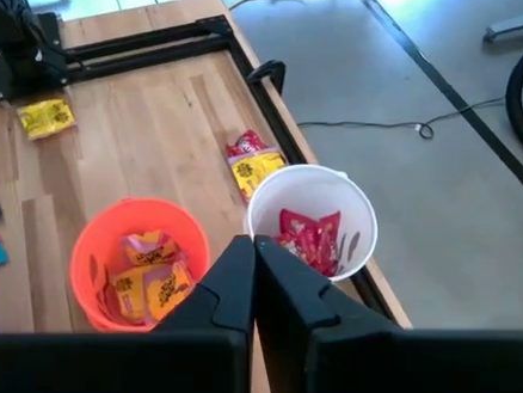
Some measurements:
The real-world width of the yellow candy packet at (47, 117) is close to 8.0 centimeters.
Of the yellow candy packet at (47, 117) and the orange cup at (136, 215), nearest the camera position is the orange cup.
